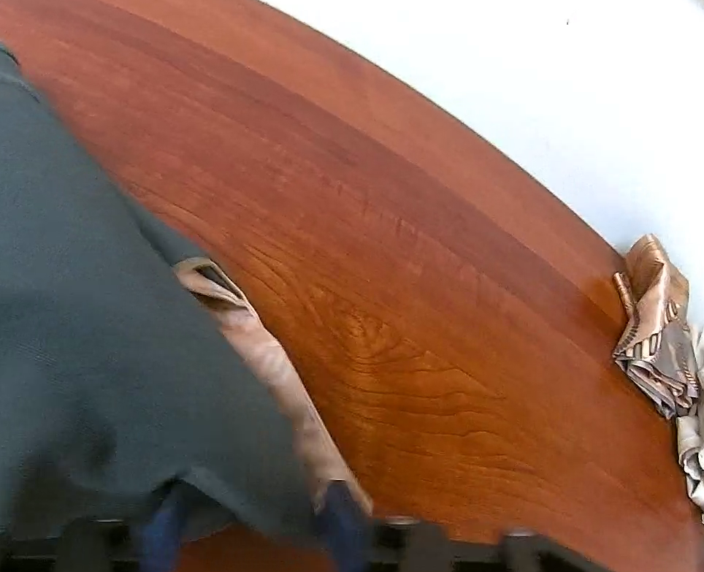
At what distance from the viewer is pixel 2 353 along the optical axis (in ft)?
0.391

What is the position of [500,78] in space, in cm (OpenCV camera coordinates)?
(13.9, -18.7, 45.5)

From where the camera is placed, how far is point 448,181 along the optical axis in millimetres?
366

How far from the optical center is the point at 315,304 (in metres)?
0.255

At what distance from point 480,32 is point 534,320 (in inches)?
10.05

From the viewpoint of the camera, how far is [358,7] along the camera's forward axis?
430 millimetres

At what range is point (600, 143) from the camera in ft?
1.547

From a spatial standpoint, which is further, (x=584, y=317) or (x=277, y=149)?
(x=584, y=317)

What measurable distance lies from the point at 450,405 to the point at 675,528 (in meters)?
0.253

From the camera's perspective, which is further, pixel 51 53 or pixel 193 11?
pixel 193 11

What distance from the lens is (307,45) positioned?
14.63 inches

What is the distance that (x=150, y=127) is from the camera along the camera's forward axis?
0.259 meters

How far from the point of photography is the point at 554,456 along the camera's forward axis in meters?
0.295

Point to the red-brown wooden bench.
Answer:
(415, 280)

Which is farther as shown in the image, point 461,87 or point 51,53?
point 461,87

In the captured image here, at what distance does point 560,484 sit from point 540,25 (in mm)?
357

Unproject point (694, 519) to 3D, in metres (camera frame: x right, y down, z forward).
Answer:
(0.301, 0.177, 0.363)

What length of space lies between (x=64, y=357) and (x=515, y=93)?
45.2cm
